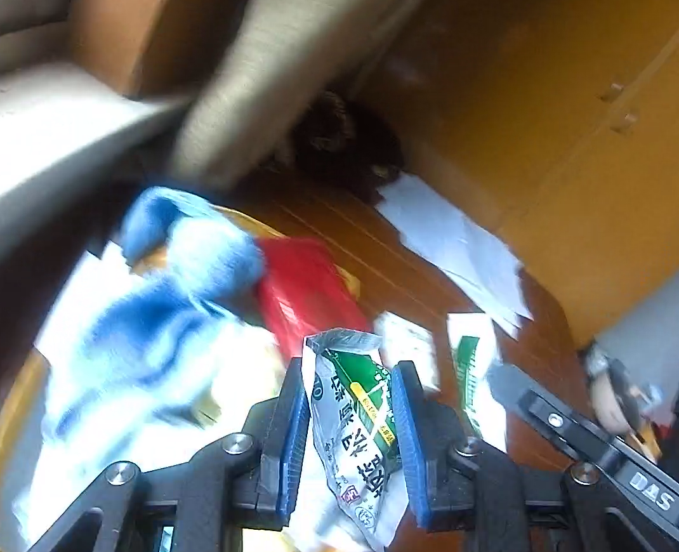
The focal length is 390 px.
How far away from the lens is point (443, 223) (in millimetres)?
657

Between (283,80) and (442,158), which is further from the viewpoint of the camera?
(442,158)

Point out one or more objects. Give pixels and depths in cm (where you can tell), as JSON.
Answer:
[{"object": "yellow cabinet doors", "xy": [642, 84], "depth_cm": 50.8}, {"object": "red packet", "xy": [306, 294], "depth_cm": 25.8}, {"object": "green-and-white sachet", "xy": [353, 433]}]

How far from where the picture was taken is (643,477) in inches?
4.21

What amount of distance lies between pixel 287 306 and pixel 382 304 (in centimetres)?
19.7

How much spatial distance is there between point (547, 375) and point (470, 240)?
0.916 ft

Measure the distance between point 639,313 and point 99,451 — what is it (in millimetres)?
1946

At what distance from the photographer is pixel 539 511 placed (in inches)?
2.50

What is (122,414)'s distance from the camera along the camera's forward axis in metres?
0.14

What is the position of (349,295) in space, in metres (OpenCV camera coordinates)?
(0.007, 0.014, 0.287)

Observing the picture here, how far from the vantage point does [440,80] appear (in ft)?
2.06

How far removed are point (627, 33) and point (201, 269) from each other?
0.79 meters

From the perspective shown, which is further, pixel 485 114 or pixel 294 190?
pixel 485 114

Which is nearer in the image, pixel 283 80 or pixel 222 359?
pixel 222 359

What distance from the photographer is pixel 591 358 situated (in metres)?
1.30

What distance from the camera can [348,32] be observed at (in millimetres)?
279

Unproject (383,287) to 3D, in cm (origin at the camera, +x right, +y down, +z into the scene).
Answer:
(5.0, 1.4, 44.5)

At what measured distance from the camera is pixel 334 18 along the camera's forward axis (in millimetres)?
241
